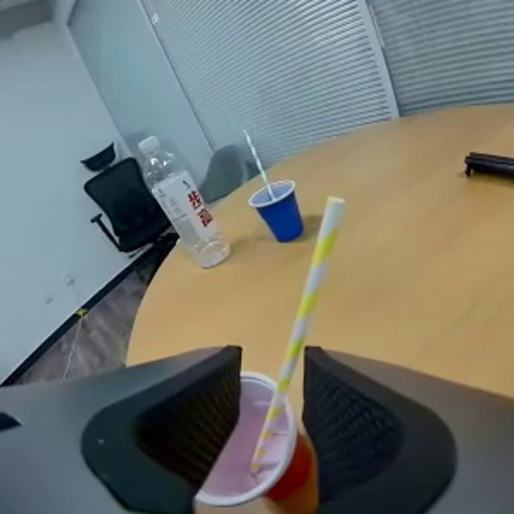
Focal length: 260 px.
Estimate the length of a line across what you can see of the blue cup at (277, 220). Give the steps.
Actual size ≈ 9.5 cm
Opposite edges: (270, 184), (282, 241)
Size in pixels = √((282 − 270)² + (241 − 184)²) = 58 px
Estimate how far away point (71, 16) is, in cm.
155.9
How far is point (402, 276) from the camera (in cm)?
25.7
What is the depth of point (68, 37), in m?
1.76
